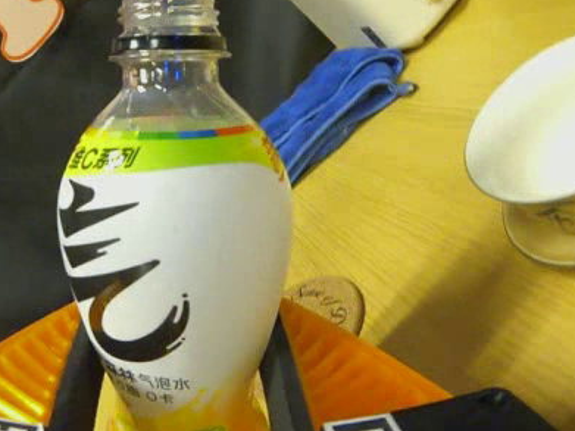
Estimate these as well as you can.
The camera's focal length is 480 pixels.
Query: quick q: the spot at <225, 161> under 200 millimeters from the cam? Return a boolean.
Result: true
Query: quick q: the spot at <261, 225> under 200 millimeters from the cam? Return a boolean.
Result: true
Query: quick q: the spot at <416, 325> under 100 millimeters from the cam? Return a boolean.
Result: false
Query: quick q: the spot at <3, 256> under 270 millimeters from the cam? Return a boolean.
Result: false
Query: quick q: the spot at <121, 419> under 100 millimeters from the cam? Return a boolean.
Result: false
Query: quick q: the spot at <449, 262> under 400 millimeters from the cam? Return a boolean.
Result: true
